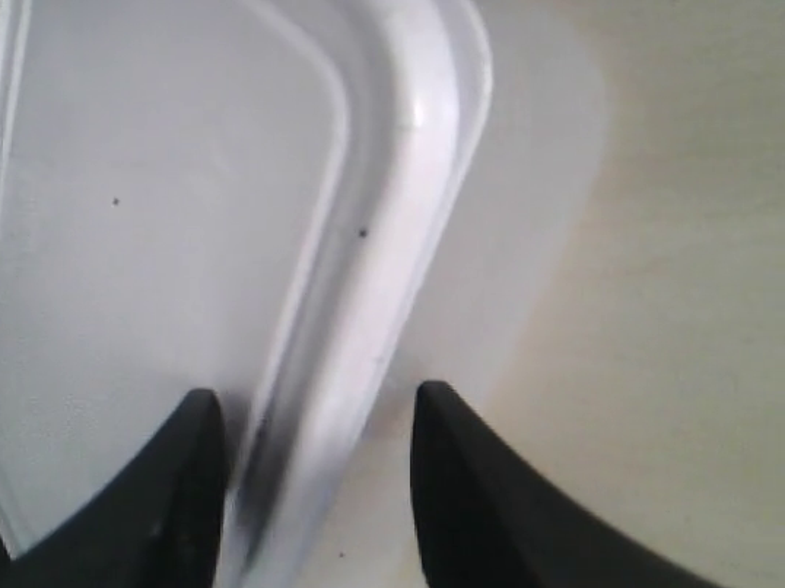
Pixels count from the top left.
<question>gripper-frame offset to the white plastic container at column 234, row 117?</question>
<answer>Left 1.3 cm, up 5.1 cm and forward 1.5 cm</answer>
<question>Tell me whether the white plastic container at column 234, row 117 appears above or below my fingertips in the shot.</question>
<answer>Above</answer>
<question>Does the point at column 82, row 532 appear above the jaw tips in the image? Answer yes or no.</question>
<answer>No</answer>
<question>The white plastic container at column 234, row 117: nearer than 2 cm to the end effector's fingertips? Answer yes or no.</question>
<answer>No</answer>
